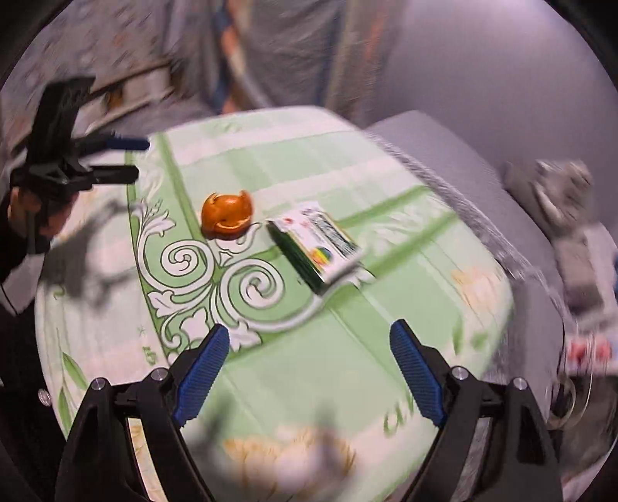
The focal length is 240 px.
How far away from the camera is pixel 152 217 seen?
26.5 centimetres

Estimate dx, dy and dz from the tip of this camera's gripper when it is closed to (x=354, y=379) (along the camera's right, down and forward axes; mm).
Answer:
(43, 77, 79)

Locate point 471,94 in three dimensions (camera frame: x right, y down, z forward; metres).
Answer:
(1.100, -1.144, 1.007)

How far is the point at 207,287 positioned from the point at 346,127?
0.508 meters

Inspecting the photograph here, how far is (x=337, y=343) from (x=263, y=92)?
5.600 feet

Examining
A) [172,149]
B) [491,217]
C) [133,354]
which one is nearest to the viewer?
[133,354]

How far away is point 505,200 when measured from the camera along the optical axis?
937 mm

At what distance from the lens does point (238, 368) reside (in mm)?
195

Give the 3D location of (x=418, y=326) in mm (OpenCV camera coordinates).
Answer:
(129, 75, 254)

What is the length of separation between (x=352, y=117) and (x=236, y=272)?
1.352m

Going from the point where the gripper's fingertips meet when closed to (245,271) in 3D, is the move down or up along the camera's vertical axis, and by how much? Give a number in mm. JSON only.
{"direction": "up", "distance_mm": 27}

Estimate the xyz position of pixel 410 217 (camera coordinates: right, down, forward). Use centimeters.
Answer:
(17.0, -7.5, 36.8)

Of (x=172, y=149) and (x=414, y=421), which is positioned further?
(x=172, y=149)

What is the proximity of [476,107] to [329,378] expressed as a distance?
1.830 meters

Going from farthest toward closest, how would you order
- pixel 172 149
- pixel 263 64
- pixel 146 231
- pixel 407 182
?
pixel 263 64 > pixel 407 182 > pixel 172 149 > pixel 146 231

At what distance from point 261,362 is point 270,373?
0.045 feet

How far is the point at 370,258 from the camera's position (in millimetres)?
301

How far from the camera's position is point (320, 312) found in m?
0.246

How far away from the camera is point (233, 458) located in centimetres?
14.2

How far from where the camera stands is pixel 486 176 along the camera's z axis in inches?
39.94

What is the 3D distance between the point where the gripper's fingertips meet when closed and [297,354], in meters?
0.100

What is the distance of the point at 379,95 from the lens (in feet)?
4.701

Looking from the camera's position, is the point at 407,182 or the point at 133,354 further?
the point at 407,182

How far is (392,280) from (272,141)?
33.7 centimetres

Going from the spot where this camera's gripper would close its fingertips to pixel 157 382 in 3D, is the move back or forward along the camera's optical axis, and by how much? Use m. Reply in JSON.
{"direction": "back", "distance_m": 0.066}

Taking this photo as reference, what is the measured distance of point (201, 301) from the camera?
0.224 metres

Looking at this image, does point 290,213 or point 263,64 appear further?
point 263,64
